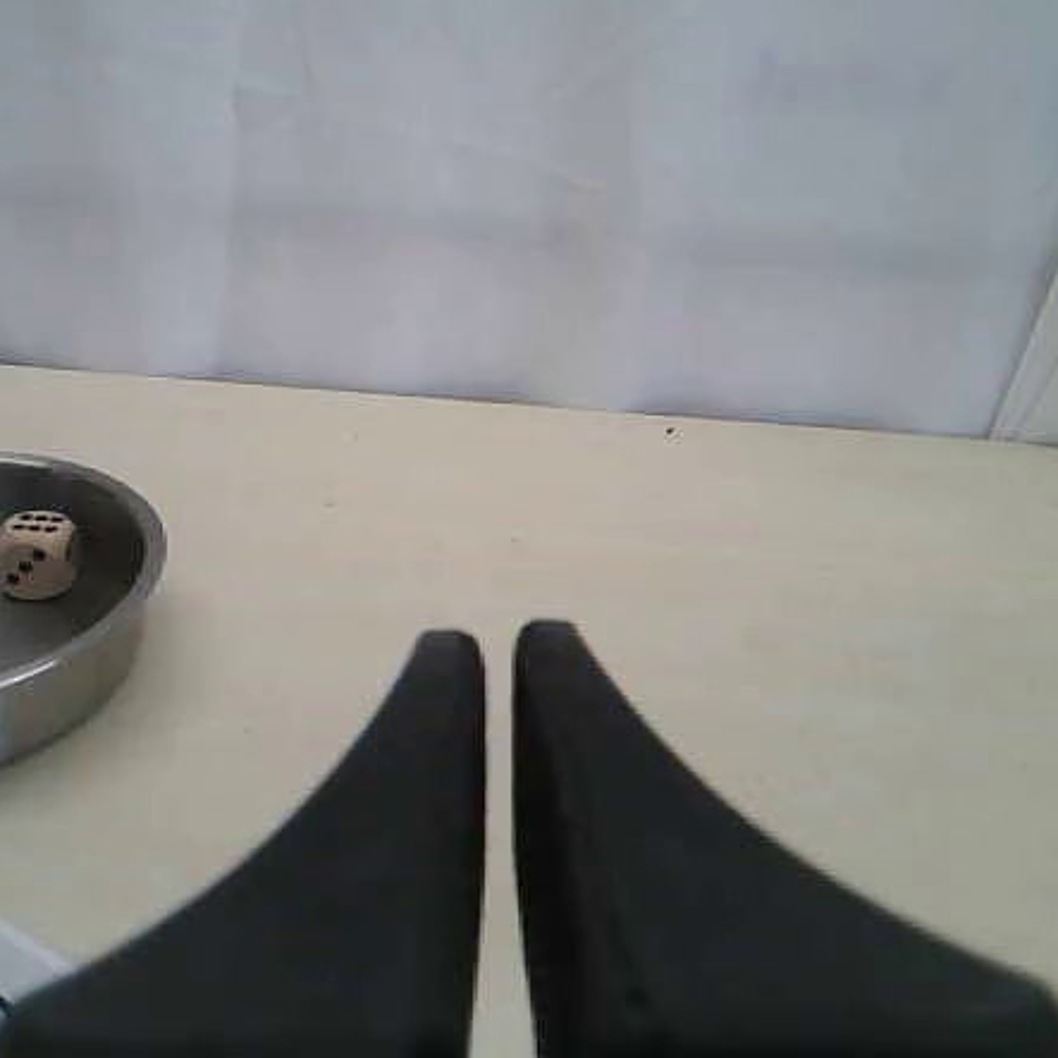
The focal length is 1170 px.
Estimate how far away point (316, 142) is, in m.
0.66
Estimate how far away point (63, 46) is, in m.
0.64
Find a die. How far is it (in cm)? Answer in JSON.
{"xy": [37, 543], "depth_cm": 48.4}
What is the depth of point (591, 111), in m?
0.64
